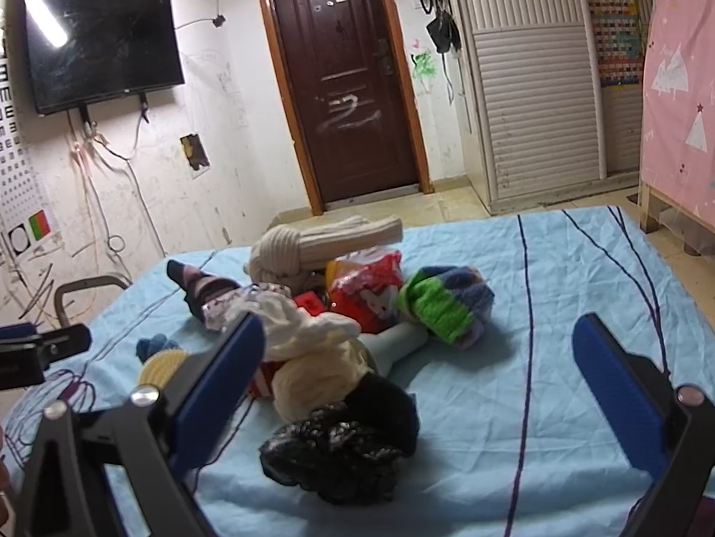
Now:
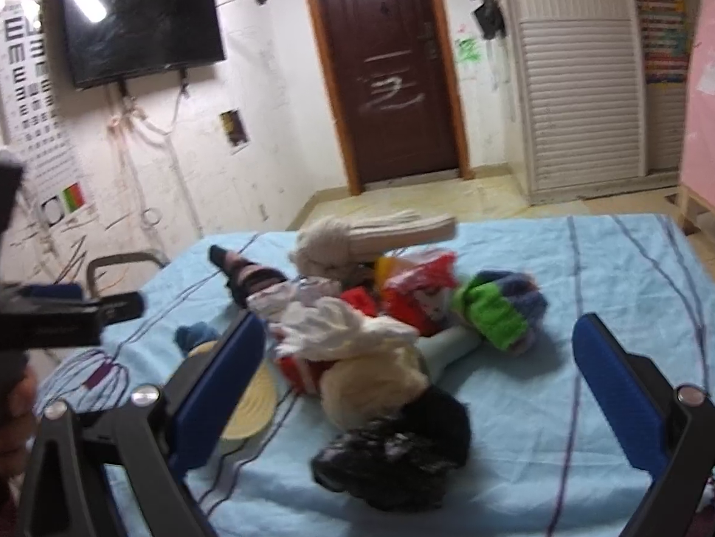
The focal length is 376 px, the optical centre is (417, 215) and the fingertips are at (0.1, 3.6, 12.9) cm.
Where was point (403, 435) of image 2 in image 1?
[346, 424]
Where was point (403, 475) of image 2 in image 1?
[348, 465]
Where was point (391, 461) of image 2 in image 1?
[333, 450]
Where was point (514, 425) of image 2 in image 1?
[465, 416]
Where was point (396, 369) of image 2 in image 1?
[342, 365]
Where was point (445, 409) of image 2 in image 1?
[389, 399]
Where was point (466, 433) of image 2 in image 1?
[413, 422]
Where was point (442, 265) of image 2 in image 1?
[388, 264]
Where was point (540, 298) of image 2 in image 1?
[485, 289]
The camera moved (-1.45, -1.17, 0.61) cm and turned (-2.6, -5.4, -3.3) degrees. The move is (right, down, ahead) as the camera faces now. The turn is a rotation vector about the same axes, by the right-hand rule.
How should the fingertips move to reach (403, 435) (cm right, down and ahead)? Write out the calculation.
Same point in image 1: (346, 424)
Lens distortion: too large to triangulate
Depth by eye ≈ 12.9 cm
Right of the camera ≈ -0.6 cm
Down from the camera ≈ 8.6 cm
Offset = (right, down, depth) - fingertips = (-0.6, 8.6, 12.9) - (0.1, 3.6, 12.9) = (-0.7, 5.0, 0.0) cm
If I closed now, would that point be between the fingertips? no
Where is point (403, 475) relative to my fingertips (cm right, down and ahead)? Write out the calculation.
Same point in image 1: (348, 465)
Lens distortion: too large to triangulate
Depth by eye ≈ 11.5 cm
Right of the camera ≈ -0.5 cm
Down from the camera ≈ 9.7 cm
Offset = (right, down, depth) - fingertips = (-0.5, 9.7, 11.5) - (0.1, 3.6, 12.9) = (-0.6, 6.1, -1.4) cm
If I closed now, would that point be between the fingertips? no
